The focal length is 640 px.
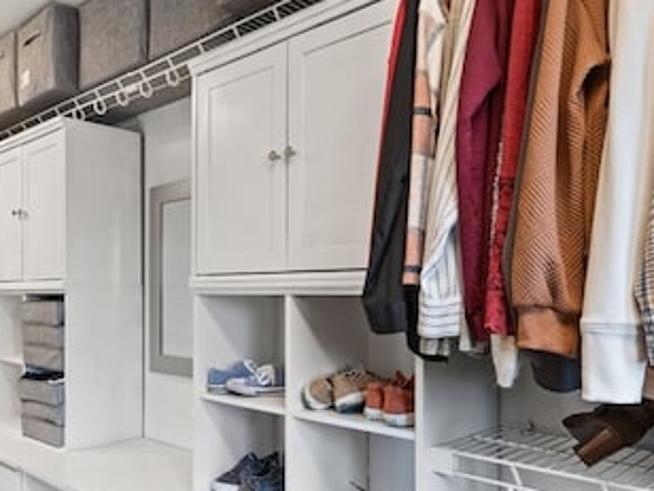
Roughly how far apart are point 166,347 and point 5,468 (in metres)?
0.73

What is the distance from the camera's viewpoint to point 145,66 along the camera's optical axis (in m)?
2.13

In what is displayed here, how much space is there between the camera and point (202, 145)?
175 centimetres

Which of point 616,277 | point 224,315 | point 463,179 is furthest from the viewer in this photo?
point 224,315

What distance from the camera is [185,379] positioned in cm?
235

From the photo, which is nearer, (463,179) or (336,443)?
(463,179)

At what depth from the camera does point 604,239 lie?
0.90 meters

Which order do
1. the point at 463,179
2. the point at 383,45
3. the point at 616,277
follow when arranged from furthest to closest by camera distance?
the point at 383,45 > the point at 463,179 > the point at 616,277

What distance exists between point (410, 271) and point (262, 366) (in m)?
0.81

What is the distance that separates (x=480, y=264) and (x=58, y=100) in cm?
200

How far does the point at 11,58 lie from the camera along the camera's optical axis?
101 inches

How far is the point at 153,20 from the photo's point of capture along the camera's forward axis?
210 cm

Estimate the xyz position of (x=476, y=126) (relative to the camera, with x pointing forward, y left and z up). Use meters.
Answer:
(1.11, -0.24, 0.19)

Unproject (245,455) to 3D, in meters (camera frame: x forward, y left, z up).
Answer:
(1.82, 0.24, -0.62)

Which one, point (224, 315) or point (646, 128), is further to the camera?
point (224, 315)

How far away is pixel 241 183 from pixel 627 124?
945 millimetres

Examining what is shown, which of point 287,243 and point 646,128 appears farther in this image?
point 287,243

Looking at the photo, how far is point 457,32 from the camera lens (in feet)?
3.93

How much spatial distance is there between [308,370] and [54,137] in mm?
1488

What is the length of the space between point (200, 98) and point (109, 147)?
865mm

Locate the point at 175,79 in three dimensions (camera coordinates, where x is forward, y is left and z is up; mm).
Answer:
(2119, 502, 532)

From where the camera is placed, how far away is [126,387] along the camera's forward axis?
2.47 m

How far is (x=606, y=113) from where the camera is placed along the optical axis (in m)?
0.97
